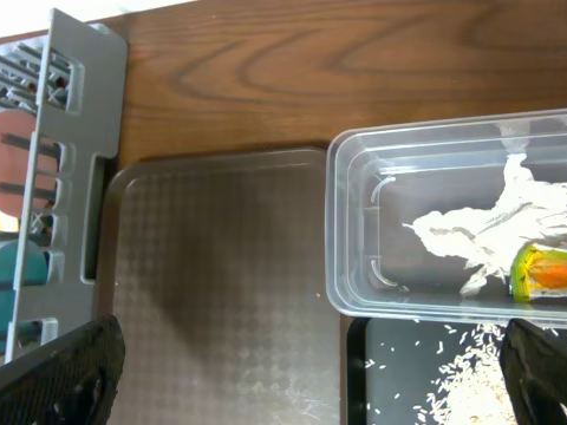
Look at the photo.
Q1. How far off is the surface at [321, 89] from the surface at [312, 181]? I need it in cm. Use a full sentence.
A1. A string stretched from the surface at [312, 181] to the surface at [321, 89] would measure 10 cm.

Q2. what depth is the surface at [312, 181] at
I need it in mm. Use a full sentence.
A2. The surface at [312, 181] is at a depth of 389 mm.

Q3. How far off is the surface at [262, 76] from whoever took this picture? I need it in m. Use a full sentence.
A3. The camera is separated from the surface at [262, 76] by 0.43 m.

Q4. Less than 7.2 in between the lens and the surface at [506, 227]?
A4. Nope.

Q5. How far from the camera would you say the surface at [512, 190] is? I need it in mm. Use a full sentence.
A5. From where the picture was taken, the surface at [512, 190] is about 299 mm away.

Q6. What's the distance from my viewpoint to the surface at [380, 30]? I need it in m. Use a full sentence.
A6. Along the camera's viewing axis, the surface at [380, 30] is 0.39 m out.

